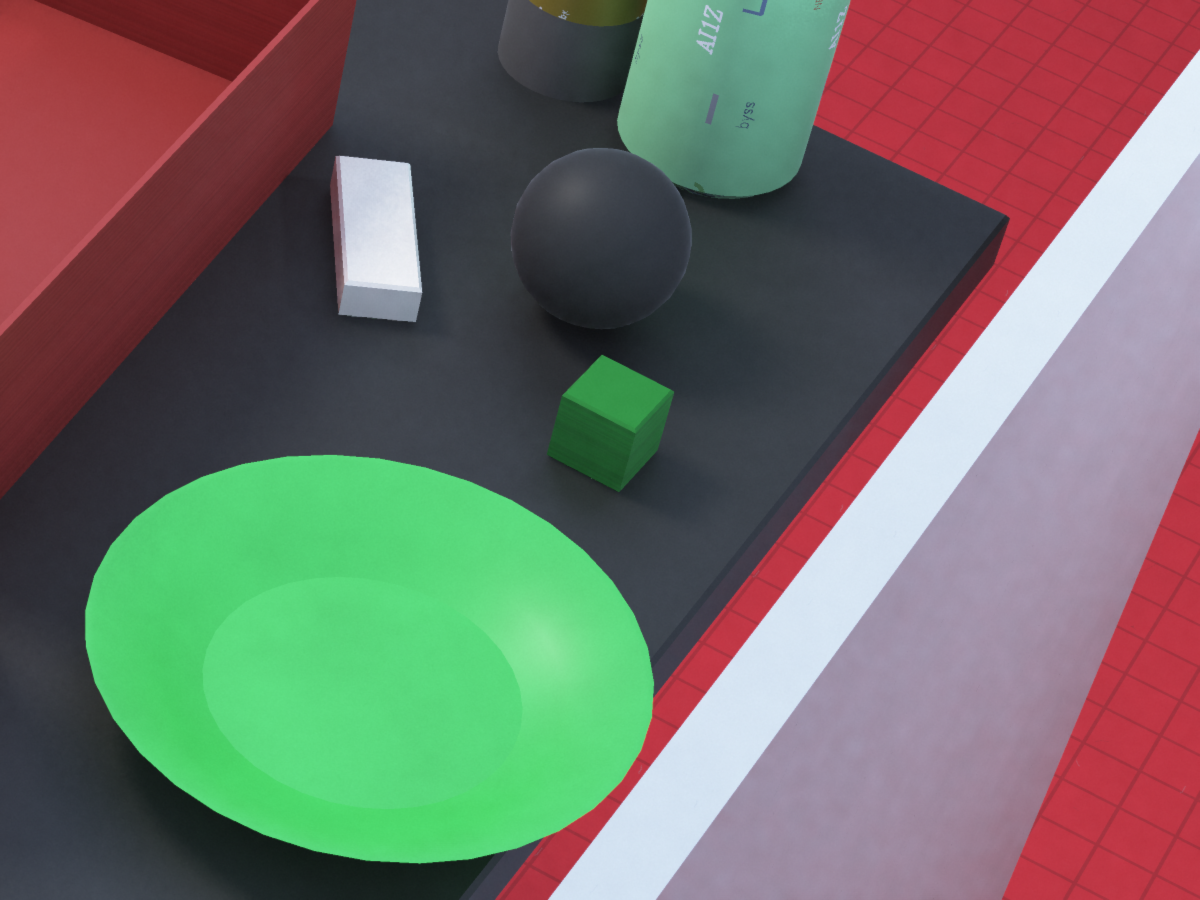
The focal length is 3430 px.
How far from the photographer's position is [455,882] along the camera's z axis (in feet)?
3.704

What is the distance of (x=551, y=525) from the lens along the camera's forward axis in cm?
123.5

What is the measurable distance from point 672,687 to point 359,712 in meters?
1.201

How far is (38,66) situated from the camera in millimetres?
1417

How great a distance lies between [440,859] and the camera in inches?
43.37

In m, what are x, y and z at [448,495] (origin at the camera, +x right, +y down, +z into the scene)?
(-0.055, 0.016, 1.240)

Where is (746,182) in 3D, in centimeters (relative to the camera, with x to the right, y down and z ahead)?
(6.2, -11.2, 144.1)

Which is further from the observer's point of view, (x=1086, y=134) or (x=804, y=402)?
(x=1086, y=134)

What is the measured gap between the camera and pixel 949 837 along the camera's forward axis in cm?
133.0

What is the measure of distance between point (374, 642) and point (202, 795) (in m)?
0.119

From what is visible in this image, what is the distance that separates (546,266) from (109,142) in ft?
0.642

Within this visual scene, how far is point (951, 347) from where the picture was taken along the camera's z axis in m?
2.725

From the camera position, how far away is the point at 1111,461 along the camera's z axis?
1242 mm

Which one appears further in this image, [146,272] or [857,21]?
[857,21]

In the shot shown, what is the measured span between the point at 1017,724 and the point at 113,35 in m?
0.474

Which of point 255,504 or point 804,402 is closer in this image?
point 255,504

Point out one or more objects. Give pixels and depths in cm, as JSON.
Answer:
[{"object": "plate", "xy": [369, 659], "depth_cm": 119.3}]

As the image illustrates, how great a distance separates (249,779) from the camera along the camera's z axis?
1134 mm
